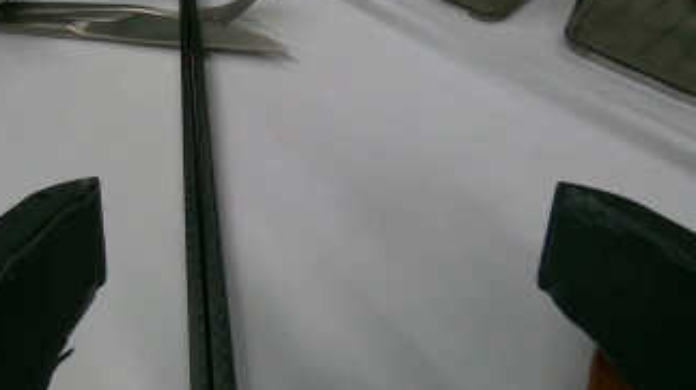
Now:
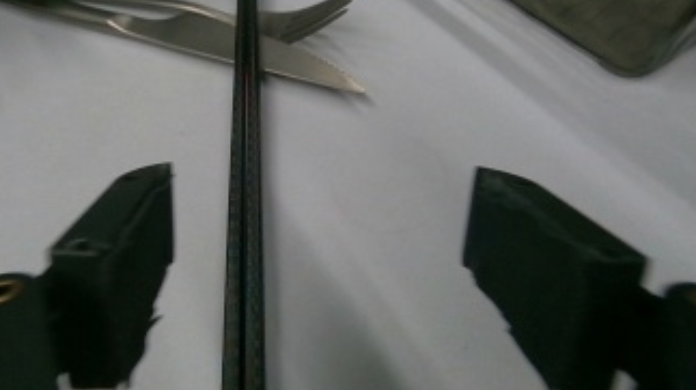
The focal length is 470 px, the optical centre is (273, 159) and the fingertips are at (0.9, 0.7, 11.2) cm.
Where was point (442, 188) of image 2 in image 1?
[357, 111]
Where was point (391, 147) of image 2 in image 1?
[313, 89]
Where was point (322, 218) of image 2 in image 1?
[262, 145]
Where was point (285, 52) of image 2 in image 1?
[222, 31]
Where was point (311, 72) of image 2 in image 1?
[244, 42]
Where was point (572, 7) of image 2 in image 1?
out of view
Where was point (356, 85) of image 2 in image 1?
[280, 46]
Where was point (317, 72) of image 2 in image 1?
[249, 41]
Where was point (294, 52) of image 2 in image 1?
[229, 30]
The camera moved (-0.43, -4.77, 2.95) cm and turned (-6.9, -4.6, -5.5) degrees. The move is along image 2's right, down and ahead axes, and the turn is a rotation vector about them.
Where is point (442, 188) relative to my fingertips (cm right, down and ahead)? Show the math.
Match in image 1: (357, 111)
Lens distortion: small
Without the rotation = (357, 111) rotated by (6.9, 4.6, 5.5) degrees = (406, 62)
Disparity in y = 62 − 188 = -126 px
Pixels from centre = 62 − 159 = -97 px
Depth = (focal length × move down − pixels from centre × move ahead) ÷ disparity = (470 × (-4.77) − (-97) × 2.95) ÷ (-126) = (-2241.9 − (-286.15)) ÷ (-126) = -1955.75 ÷ (-126) = 15.5 cm
Right of the camera = (x − centre x) × depth ÷ focal length = (442 − 273) × 15.5 ÷ 470 = 5.6 cm
Down from the camera = (y − centre y) × depth ÷ focal length = (188 − 159) × 15.5 ÷ 470 = 1.0 cm
From the fingertips = (right, down, depth) − fingertips = (5.6, 1.0, 15.5) − (0.9, 0.7, 11.2) = (4.7, 0.3, 4.3) cm
Is that point where the fingertips would close? no
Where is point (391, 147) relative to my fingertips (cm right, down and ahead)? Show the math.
Match in image 1: (313, 89)
Lens distortion: small
Without the rotation = (313, 89) rotated by (6.9, 4.6, 5.5) degrees = (362, 35)
Disparity in y = 35 − 147 = -112 px
Pixels from centre = 35 − 159 = -124 px
Depth = (focal length × move down − pixels from centre × move ahead) ÷ disparity = (470 × (-4.77) − (-124) × 2.95) ÷ (-112) = (-2241.9 − (-365.8)) ÷ (-112) = -1876.1 ÷ (-112) = 16.8 cm
Right of the camera = (x − centre x) × depth ÷ focal length = (391 − 273) × 16.8 ÷ 470 = 4.2 cm
Down from the camera = (y − centre y) × depth ÷ focal length = (147 − 159) × 16.8 ÷ 470 = -0.4 cm
From the fingertips = (right, down, depth) − fingertips = (4.2, -0.4, 16.8) − (0.9, 0.7, 11.2) = (3.3, -1.1, 5.6) cm
Is that point where the fingertips would close? no
